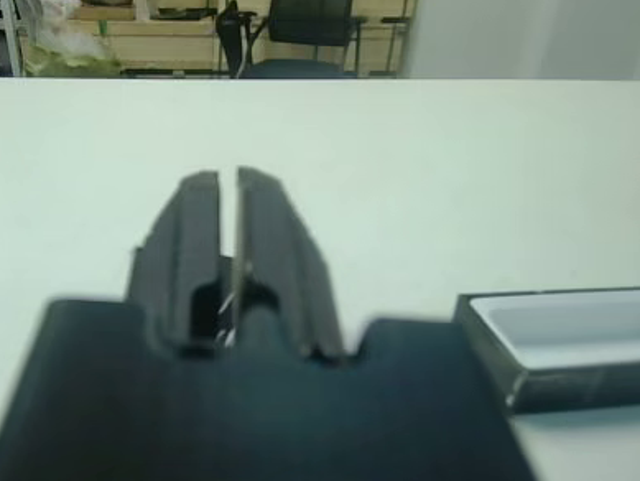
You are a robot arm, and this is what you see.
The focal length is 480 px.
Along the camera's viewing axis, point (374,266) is 290 mm out.
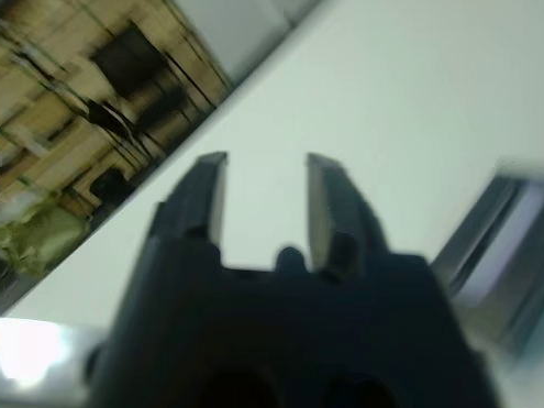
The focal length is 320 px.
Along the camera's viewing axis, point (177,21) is 2316 mm out.
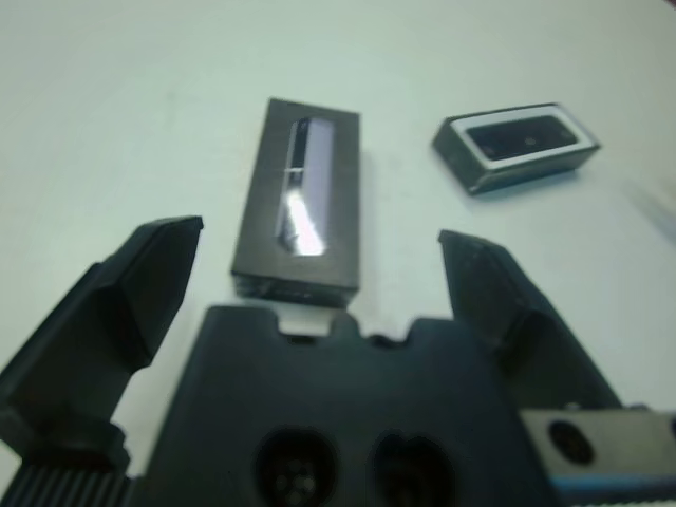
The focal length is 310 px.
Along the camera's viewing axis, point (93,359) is 68 mm out.
